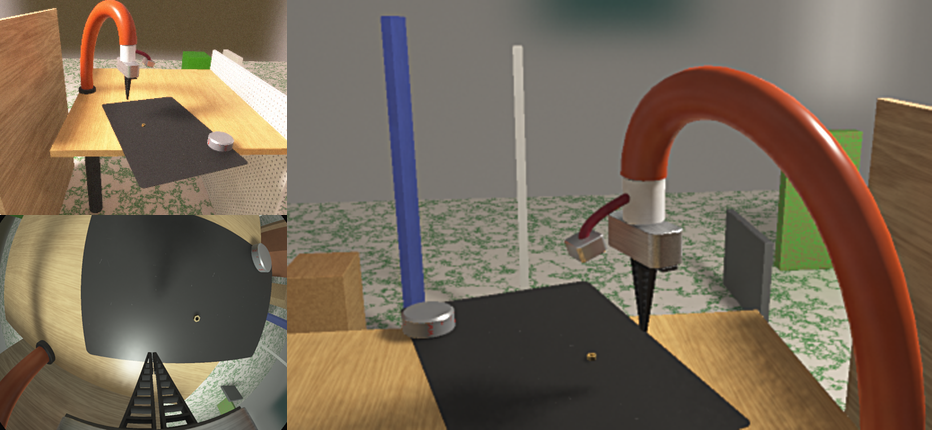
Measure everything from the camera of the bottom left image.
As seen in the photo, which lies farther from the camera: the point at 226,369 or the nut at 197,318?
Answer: The point at 226,369.
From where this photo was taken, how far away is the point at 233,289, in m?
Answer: Approx. 0.188 meters.
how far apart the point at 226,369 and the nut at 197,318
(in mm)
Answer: Approx. 1902 millimeters.
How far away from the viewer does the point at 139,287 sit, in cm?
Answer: Approx. 19.8 centimeters.
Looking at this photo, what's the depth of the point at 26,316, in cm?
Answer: Approx. 22.7 centimeters.
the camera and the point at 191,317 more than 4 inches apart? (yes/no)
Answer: Yes.
